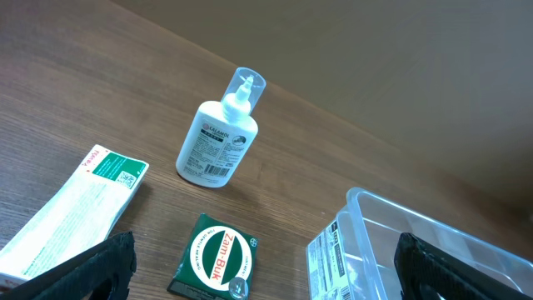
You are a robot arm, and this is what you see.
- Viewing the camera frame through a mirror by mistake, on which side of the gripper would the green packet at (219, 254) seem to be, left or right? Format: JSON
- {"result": "right"}
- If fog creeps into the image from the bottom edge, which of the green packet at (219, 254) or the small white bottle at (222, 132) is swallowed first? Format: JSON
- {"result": "the green packet"}
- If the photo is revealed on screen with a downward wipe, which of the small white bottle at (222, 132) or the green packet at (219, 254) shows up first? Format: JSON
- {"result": "the small white bottle"}
